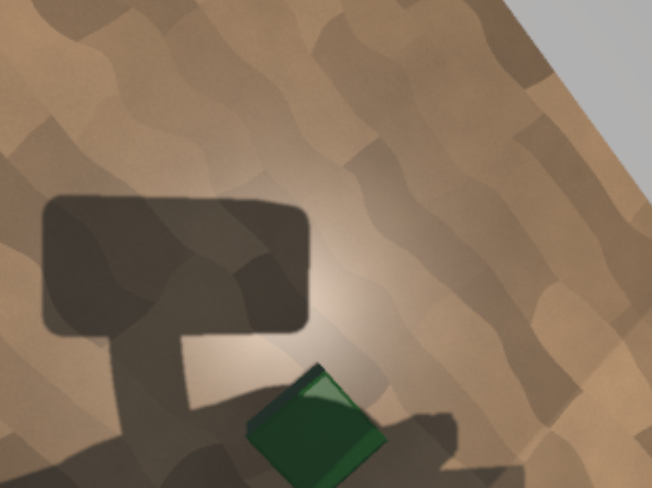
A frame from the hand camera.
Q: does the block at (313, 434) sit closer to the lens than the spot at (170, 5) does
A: Yes
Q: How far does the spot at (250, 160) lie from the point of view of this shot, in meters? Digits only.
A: 0.246
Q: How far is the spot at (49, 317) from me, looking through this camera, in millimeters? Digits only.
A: 239
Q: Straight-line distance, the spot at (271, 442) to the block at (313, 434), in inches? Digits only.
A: 0.4
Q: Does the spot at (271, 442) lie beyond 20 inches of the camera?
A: No
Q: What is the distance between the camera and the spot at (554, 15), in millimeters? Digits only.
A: 261
